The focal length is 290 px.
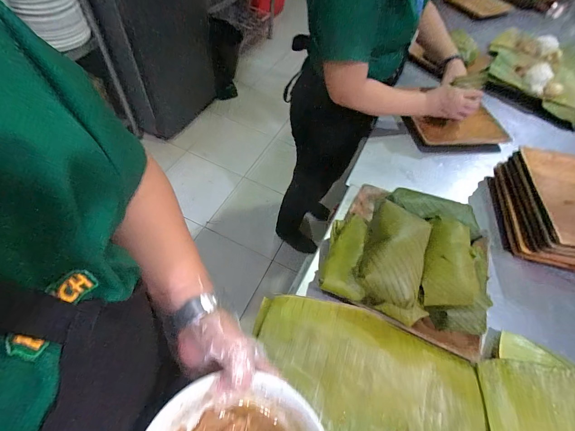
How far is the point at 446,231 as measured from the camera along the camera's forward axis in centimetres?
44.1

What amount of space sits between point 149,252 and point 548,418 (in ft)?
1.920

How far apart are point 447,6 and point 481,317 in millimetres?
1532

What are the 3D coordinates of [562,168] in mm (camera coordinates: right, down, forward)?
(594, -102, 618)

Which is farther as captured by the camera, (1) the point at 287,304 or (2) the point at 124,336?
(1) the point at 287,304

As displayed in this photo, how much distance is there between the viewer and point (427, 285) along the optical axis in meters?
0.405

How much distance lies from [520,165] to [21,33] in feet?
2.670

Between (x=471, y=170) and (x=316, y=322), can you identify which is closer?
(x=316, y=322)

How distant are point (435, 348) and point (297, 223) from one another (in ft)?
3.692

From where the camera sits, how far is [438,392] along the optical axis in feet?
1.293

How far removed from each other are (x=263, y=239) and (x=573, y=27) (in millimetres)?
1855

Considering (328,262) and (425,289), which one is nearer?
(425,289)

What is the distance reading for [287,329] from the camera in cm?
42.1

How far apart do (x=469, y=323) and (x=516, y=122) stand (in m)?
0.789

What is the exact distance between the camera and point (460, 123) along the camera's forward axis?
0.746m

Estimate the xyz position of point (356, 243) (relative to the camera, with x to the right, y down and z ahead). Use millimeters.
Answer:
(112, 45, 461)

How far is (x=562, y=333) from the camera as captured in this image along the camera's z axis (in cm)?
48.5

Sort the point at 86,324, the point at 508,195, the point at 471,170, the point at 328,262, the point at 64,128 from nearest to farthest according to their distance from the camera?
the point at 64,128
the point at 86,324
the point at 328,262
the point at 508,195
the point at 471,170

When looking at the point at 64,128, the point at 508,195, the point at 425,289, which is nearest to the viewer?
the point at 64,128

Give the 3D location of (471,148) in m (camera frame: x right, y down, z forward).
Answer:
(0.483, -0.174, 0.748)

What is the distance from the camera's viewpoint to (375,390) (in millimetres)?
393

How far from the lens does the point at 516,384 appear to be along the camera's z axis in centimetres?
42.0

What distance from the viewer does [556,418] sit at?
409mm
